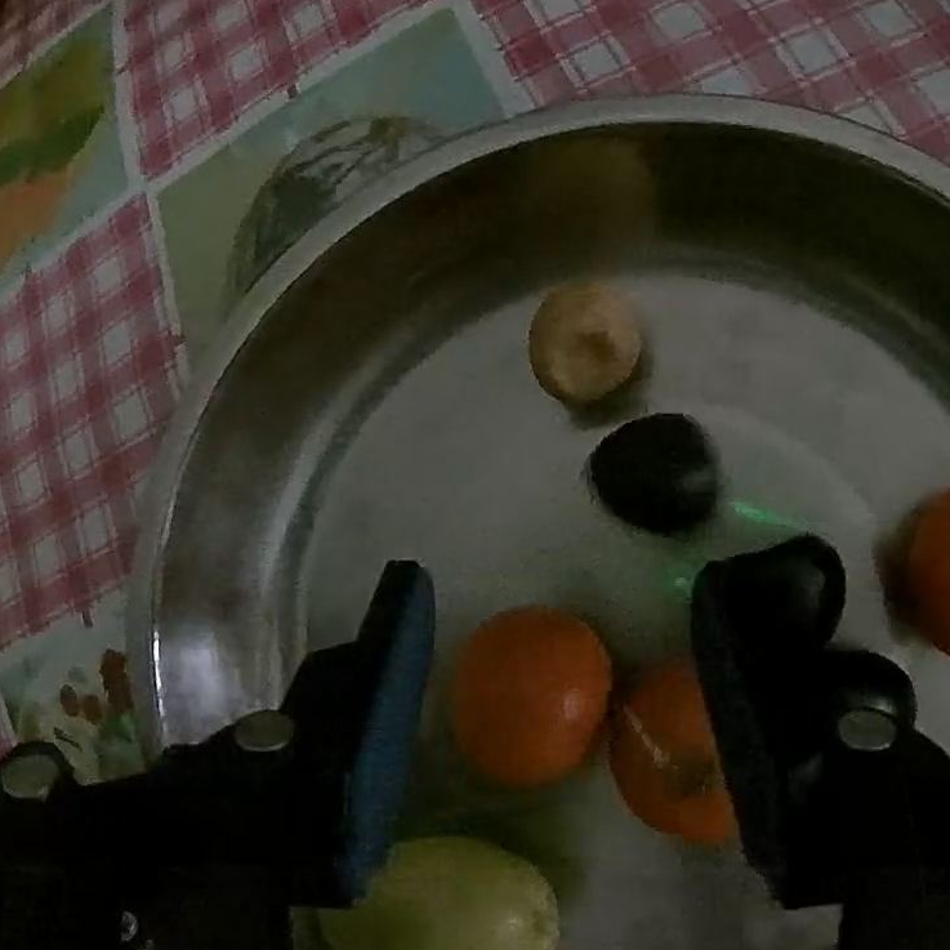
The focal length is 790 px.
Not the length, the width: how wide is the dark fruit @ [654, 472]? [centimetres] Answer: 2.5
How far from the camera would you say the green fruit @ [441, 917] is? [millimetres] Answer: 130
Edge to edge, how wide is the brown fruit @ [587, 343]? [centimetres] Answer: 2.6
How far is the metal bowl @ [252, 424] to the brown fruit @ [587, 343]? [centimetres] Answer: 8.1
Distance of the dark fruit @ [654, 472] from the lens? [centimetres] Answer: 15.6
